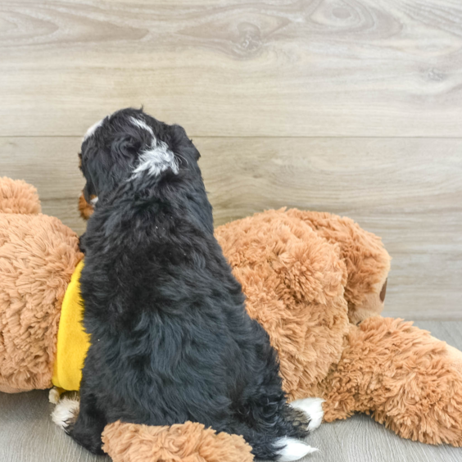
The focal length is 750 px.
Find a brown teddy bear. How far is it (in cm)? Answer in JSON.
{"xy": [285, 292], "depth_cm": 69.7}
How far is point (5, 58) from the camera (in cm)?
78.7
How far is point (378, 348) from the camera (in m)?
0.733
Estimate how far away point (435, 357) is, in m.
0.713
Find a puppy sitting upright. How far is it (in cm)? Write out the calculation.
Pixel: (169, 302)
Opposite edges: (110, 115), (257, 457)
Span in the image = sqrt((257 - 110)**2 + (457 - 115)**2) = 372 px
Real span ~ 31.4 cm
Distance = focal length * real span / span in the image = 750 * 31.4 / 372 = 63.3 cm
